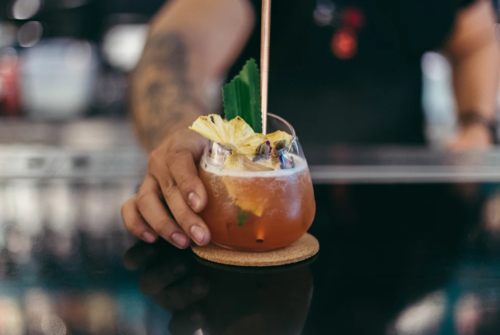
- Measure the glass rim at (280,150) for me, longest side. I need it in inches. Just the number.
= 2.6
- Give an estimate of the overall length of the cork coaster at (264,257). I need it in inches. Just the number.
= 3.9
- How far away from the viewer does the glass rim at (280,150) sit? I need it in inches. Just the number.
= 23.7
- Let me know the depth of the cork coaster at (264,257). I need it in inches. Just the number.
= 23.8
